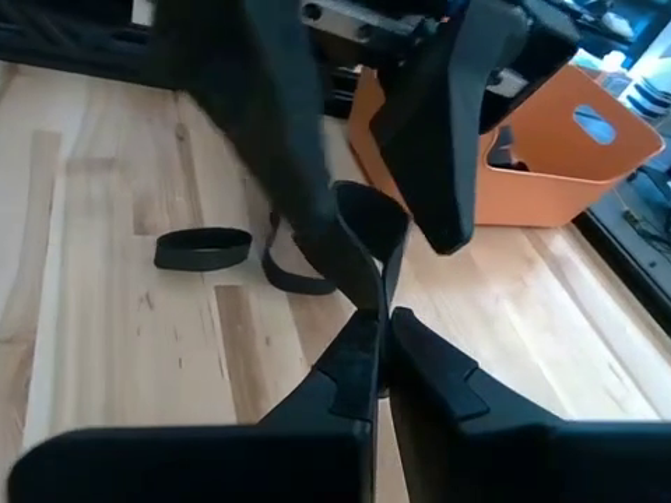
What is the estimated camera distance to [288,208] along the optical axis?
0.103 meters

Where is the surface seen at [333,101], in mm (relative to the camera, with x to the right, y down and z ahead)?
(-2, -154, 464)

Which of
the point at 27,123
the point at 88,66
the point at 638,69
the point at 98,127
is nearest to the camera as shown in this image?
the point at 27,123

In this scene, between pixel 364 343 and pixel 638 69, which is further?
pixel 638 69

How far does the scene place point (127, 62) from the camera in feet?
1.236

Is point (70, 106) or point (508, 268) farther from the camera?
point (508, 268)

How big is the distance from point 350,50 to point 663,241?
3212mm

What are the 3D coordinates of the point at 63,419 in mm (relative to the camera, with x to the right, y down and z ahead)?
(-117, 73, 197)

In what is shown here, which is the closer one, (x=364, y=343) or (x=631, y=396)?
(x=364, y=343)

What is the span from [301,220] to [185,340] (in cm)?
16.9

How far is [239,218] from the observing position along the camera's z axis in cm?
32.1

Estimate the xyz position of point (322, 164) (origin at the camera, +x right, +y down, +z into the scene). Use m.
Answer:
(-0.003, -0.019, 0.100)

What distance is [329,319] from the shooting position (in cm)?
28.8

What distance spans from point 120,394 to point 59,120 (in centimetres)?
21.8

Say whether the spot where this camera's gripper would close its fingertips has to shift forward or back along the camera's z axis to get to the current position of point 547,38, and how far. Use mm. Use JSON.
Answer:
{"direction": "forward", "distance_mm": 54}

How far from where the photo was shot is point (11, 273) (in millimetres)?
234

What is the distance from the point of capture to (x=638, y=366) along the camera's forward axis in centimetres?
36.6

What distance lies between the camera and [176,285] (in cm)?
26.4

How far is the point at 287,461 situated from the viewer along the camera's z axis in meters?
0.035

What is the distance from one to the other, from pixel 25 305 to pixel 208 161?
16.9cm

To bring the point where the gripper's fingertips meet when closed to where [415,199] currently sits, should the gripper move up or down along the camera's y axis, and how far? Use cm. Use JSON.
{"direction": "up", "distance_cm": 3.4}

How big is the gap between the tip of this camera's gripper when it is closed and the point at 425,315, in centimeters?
21.9

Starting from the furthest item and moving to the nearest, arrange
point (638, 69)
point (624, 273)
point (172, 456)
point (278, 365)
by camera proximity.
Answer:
point (638, 69) → point (624, 273) → point (278, 365) → point (172, 456)

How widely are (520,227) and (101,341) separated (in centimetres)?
38.6

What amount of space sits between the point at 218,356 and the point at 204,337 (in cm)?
1.4

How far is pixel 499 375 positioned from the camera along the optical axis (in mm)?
306

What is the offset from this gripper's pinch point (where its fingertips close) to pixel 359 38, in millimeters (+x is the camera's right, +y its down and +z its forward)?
(-4, -89, 40)
